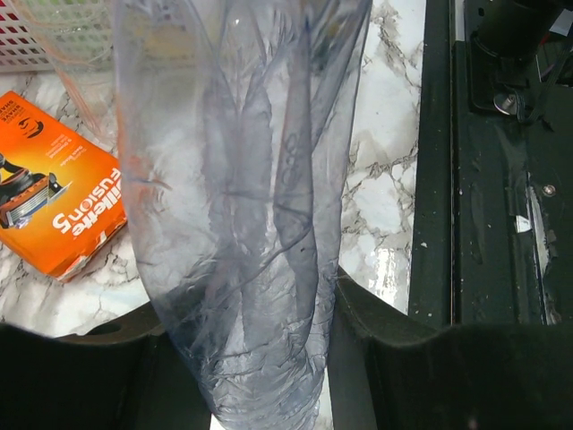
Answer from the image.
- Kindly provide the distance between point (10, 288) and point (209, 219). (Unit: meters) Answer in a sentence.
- The distance separating point (10, 288) and point (209, 219) is roughly 0.281m.
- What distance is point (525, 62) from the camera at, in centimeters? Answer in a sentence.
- Along the camera's viewing axis, point (525, 62) is 37.0cm out.
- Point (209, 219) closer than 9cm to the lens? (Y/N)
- Y
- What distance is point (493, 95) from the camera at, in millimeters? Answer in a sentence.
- Point (493, 95) is at a depth of 352mm.
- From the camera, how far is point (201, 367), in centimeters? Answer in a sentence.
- The camera is separated from point (201, 367) by 8.6cm.
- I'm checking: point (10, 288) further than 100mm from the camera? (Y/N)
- Y
